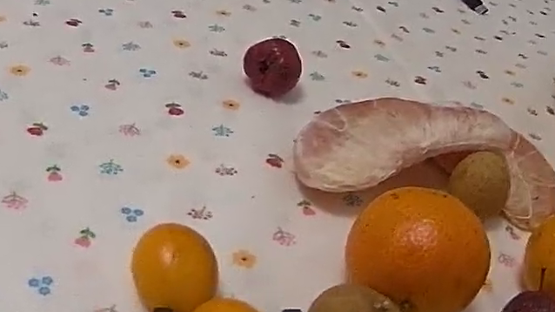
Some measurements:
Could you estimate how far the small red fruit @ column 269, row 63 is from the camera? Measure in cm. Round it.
27 cm
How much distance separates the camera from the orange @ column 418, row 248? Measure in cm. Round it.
17 cm
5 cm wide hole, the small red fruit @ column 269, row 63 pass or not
yes
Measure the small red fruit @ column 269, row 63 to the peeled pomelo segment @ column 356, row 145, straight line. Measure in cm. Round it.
6 cm
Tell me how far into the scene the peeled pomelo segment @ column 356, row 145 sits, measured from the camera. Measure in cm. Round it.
23 cm
